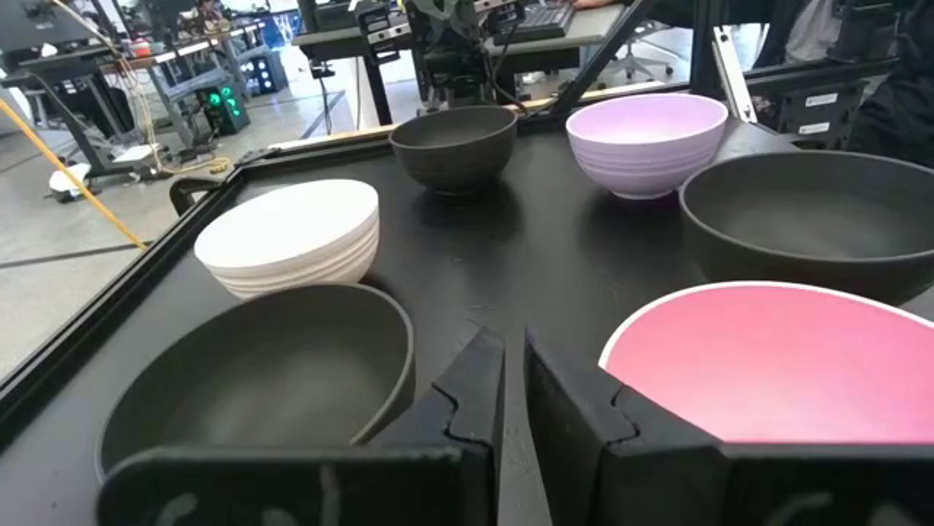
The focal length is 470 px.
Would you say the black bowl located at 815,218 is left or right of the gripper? Right.
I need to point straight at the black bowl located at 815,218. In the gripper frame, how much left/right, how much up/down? 23.8 cm right; 2.7 cm down.
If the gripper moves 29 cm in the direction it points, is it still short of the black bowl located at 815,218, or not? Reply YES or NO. NO.
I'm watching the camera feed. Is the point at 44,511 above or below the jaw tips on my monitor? Below.
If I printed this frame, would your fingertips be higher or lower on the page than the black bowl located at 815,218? Lower.
